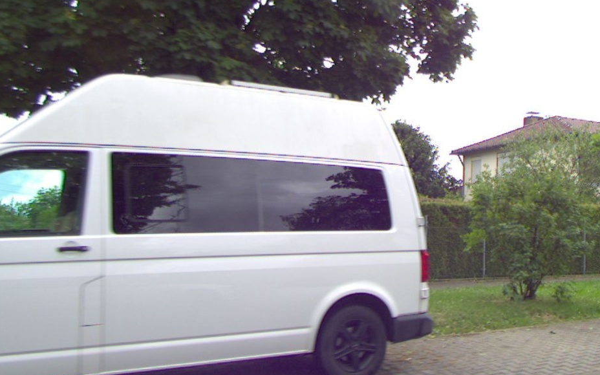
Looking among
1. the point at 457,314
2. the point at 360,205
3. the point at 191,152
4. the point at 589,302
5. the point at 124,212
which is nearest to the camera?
the point at 124,212

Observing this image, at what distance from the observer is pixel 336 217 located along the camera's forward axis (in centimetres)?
542

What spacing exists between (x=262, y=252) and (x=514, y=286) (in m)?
7.35

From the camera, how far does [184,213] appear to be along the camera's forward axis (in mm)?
4985

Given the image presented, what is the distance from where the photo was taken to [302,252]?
5233 millimetres

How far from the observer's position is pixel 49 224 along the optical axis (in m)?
5.27

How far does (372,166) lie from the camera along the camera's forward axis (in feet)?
18.8

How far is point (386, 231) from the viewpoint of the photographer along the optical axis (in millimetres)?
5638

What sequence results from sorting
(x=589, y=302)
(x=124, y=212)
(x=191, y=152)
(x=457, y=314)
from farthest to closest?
(x=589, y=302) → (x=457, y=314) → (x=191, y=152) → (x=124, y=212)

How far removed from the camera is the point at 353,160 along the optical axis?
18.6ft

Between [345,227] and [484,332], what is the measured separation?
10.9ft

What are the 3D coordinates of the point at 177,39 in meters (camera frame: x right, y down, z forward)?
(-1.18, -1.39, 6.43)

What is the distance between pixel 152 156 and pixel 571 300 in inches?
306

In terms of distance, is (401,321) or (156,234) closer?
(156,234)

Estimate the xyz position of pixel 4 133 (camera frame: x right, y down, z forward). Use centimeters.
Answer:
(-197, -34, 452)

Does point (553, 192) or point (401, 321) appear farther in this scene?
point (553, 192)

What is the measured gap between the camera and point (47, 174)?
5.41 metres

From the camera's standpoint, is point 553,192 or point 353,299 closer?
point 353,299

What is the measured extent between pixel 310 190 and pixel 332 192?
19cm

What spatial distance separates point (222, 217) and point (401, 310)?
6.01 ft

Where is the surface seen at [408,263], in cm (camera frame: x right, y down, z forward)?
(98, 66, 566)

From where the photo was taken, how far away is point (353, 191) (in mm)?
5692

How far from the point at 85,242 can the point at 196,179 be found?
95 centimetres
